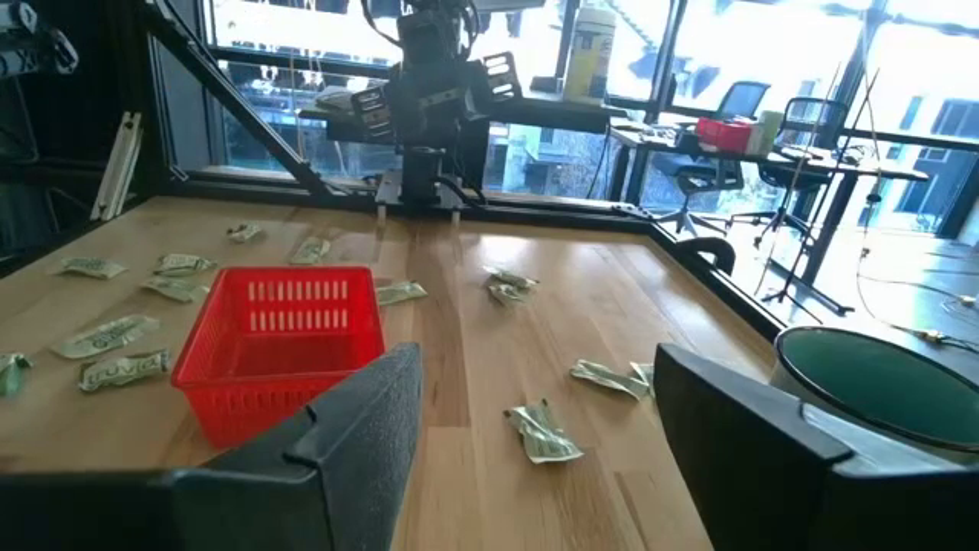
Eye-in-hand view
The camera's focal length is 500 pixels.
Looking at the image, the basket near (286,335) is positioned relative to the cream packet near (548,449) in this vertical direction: up.
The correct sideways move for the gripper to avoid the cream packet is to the left.
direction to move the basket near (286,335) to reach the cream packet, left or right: right
